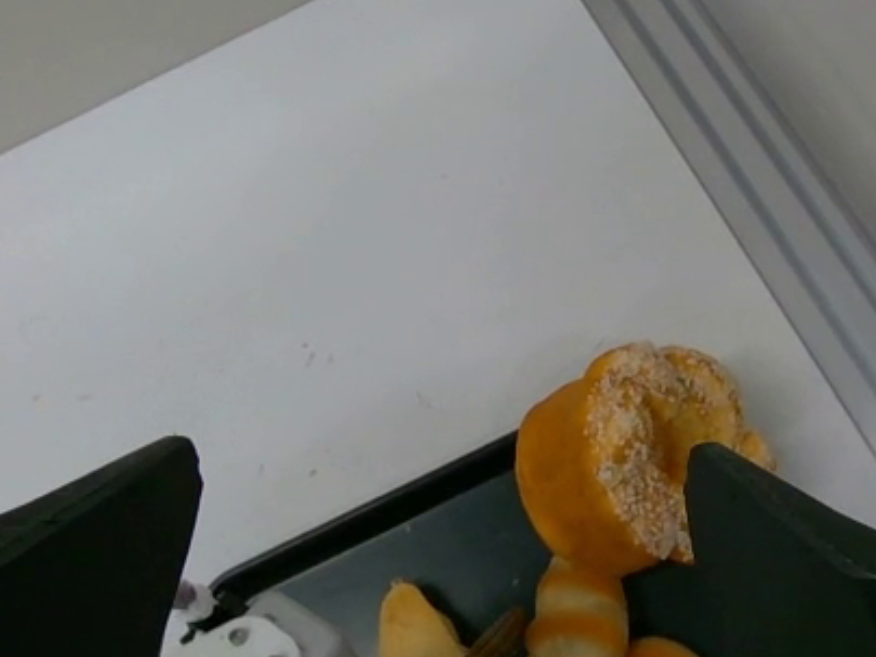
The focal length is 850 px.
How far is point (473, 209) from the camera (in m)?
0.607
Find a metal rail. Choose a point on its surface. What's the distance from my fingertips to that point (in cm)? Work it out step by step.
Where the fingertips would meet: at (436, 461), depth ≈ 14.9 cm
Metal rail: at (799, 250), depth ≈ 56.0 cm
Ahead = object depth - fingertip depth = 56.0 - 14.9 = 41.1 cm
Right of the fingertips ≈ 22.3 cm
Down from the fingertips ≈ -8.6 cm
Distance = √(ahead² + right² + down²) = √(41.1² + 22.3² + (-8.6)²) = 47.5 cm
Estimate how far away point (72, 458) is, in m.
0.597
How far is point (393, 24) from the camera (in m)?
0.675
